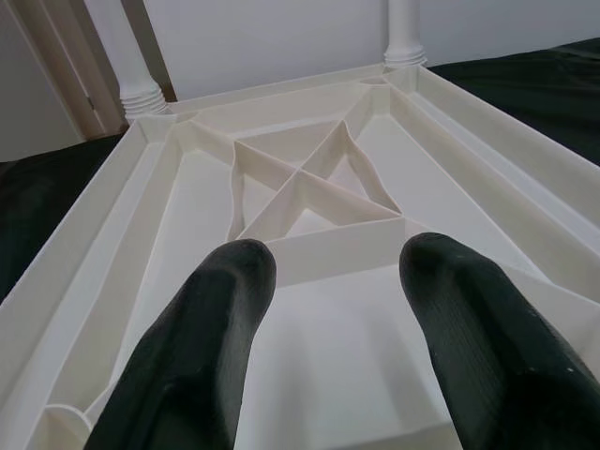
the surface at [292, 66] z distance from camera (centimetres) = 44
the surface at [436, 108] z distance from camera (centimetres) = 33
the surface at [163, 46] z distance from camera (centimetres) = 42
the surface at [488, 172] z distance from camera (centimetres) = 23
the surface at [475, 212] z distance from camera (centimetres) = 21
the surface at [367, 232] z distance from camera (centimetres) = 18
